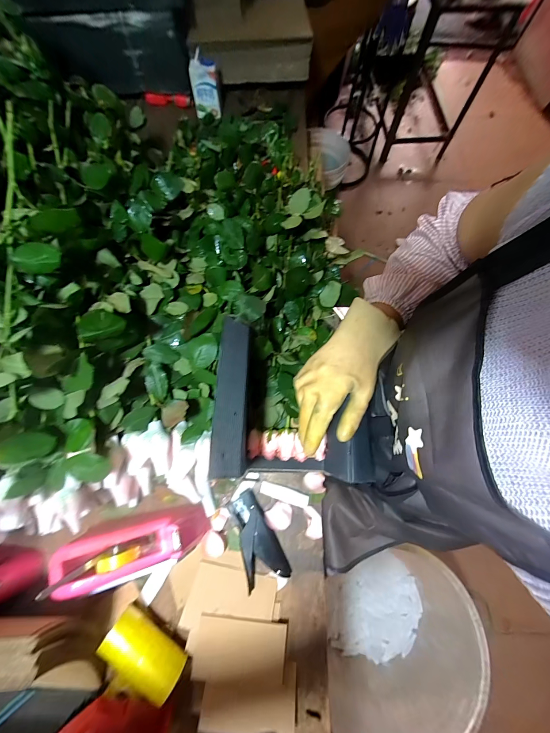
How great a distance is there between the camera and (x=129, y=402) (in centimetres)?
45.4

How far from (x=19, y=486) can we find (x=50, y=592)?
155 mm

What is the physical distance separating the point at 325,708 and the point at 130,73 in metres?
1.433

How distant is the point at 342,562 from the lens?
0.484 metres

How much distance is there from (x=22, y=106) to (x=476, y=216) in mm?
681

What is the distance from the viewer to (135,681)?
391mm

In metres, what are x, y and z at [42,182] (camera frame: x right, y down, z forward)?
(-0.379, -0.299, 0.451)

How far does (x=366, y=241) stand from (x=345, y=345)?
1585mm

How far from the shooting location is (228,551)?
0.485m

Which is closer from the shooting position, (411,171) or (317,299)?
(317,299)

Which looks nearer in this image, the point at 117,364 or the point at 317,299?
the point at 117,364

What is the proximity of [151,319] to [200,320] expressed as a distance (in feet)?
0.333

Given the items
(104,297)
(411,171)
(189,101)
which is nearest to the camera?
(104,297)

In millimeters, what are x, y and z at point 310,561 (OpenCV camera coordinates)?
(62, 346, 491)

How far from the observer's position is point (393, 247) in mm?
1708

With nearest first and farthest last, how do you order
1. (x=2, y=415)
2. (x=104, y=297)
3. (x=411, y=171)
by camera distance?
(x=2, y=415)
(x=104, y=297)
(x=411, y=171)

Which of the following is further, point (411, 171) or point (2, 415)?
point (411, 171)

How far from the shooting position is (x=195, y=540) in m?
0.462

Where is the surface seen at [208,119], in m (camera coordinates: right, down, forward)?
(-0.182, -0.670, 0.752)

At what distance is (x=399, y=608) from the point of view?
1032mm

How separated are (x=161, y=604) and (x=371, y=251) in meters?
1.800

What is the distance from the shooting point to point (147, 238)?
46.7 cm

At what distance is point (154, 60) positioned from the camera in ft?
2.310
